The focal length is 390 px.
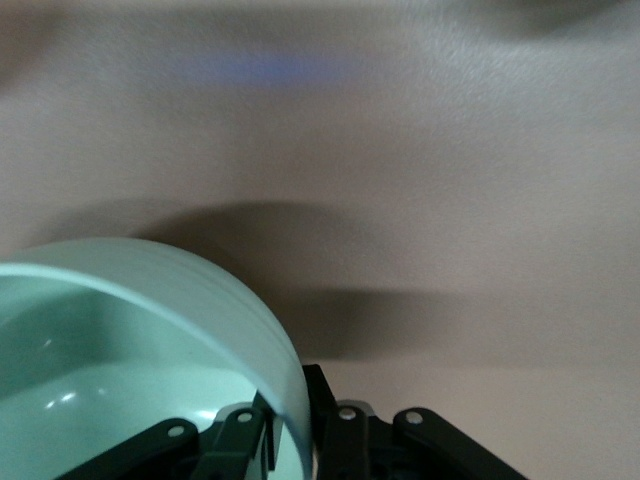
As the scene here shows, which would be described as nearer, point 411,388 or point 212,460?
point 212,460

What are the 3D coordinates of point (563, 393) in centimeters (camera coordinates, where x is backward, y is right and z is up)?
(-18.2, 11.5, -7.2)

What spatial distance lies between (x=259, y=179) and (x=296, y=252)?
3.4 centimetres

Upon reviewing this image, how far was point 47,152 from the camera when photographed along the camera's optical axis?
0.150 meters

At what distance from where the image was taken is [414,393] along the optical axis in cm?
19.0

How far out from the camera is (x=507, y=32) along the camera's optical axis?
12.6cm

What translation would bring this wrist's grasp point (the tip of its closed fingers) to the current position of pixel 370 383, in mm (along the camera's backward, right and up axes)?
(-27, 34, -10)

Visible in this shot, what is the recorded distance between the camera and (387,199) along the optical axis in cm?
14.9

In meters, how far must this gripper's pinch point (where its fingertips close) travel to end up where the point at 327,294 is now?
0.039

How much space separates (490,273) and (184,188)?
5.07 inches

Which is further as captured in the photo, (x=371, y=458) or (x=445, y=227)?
(x=445, y=227)

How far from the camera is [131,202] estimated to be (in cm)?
15.9

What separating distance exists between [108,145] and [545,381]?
216 mm

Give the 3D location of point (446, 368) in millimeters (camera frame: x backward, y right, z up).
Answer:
(-182, 58, -60)

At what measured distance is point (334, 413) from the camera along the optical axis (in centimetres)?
11.6

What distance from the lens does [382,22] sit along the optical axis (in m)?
0.125

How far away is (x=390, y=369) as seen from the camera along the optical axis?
18.7cm

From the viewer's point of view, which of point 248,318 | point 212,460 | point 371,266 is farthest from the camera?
point 371,266

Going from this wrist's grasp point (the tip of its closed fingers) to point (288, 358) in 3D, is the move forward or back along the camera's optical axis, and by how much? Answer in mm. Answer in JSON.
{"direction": "back", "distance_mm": 32}

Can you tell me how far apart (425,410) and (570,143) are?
0.105 metres

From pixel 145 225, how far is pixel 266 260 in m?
0.053

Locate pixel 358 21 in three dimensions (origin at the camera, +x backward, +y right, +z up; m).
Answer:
(-0.125, 0.012, 0.072)

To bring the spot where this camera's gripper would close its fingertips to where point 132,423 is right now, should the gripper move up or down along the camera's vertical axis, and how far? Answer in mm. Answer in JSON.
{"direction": "down", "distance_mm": 30}

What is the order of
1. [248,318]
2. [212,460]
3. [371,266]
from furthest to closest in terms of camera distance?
[371,266], [248,318], [212,460]

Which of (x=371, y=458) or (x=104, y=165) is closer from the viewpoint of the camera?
(x=371, y=458)

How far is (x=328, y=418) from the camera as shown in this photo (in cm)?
11.3

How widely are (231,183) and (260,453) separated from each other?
0.094 m
